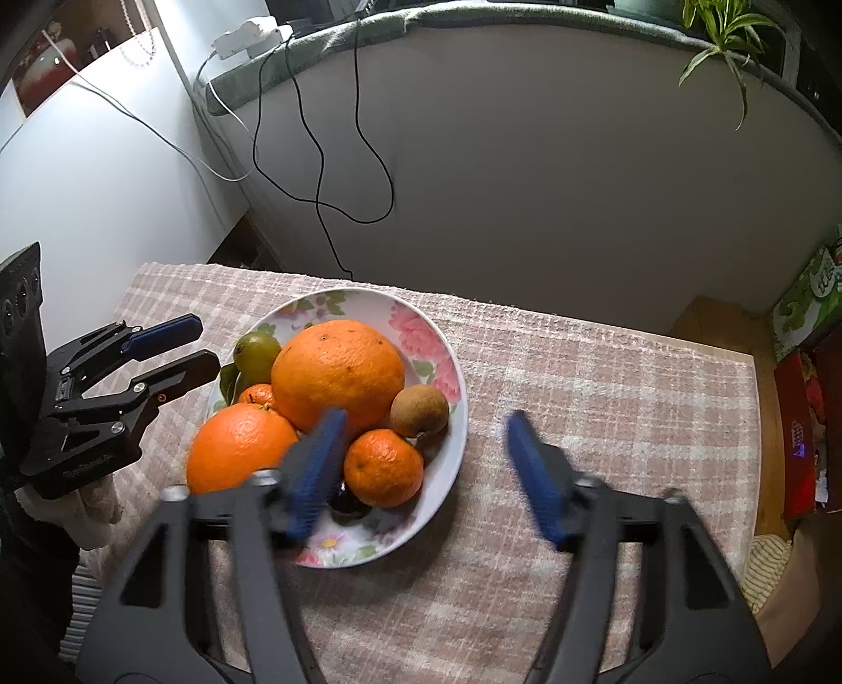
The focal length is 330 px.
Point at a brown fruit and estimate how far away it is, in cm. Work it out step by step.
Location: (419, 407)
Edge pixels: (390, 411), (449, 411)
Span in the image = 449 - 390 = 59 px
Physical span ≈ 2.9 cm
Depth = focal length * physical span / span in the image = 330 * 2.9 / 59 = 16.2 cm
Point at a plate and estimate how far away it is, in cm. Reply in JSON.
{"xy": [334, 544], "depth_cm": 13.9}
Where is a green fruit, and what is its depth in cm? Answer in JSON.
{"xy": [256, 352], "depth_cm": 18.7}
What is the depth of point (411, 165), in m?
0.46
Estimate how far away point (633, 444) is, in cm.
16.1
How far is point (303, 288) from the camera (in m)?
0.28
